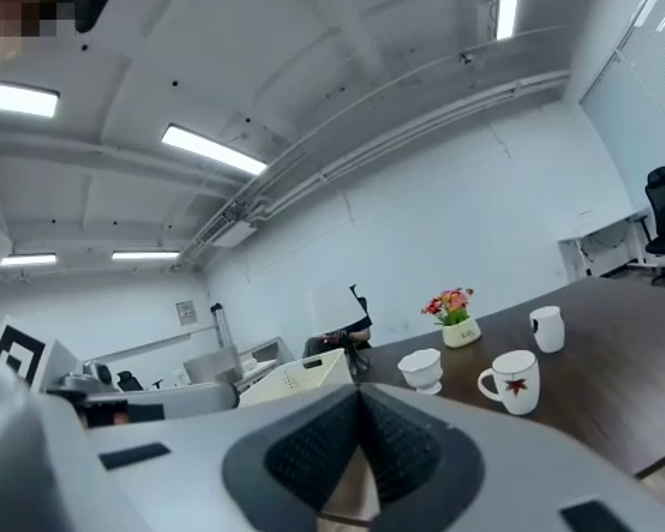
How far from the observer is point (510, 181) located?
2113 millimetres

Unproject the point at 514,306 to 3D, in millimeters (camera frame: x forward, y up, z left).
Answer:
(666, -161, -734)

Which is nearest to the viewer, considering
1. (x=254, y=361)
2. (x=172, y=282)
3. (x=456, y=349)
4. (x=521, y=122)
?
(x=456, y=349)

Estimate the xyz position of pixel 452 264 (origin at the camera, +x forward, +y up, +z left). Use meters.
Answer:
(2.528, 0.032, -1.578)

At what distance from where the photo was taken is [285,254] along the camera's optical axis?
3916 mm

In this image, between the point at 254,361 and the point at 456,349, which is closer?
the point at 456,349

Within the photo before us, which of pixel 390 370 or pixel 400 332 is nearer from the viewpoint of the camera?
pixel 390 370

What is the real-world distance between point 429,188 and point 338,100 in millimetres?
1855

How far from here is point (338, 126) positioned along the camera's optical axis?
2933 mm

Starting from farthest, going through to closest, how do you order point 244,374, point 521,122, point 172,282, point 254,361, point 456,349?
point 172,282, point 521,122, point 254,361, point 244,374, point 456,349

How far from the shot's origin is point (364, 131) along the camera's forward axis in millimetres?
2929

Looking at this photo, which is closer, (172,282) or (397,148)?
(397,148)

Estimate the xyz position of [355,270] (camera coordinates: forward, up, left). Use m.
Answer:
(3.225, -0.064, -0.345)

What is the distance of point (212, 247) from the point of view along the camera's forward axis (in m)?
4.93

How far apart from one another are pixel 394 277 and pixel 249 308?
3.18 metres

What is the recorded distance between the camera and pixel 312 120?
2.93 meters

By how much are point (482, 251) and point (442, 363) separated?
2455 mm

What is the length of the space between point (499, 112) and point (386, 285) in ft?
10.18

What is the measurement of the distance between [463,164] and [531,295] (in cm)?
199.3

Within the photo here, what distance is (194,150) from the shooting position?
1.78m

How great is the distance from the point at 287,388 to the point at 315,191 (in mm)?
3438

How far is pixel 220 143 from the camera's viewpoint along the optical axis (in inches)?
74.28

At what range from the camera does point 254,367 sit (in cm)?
153.8
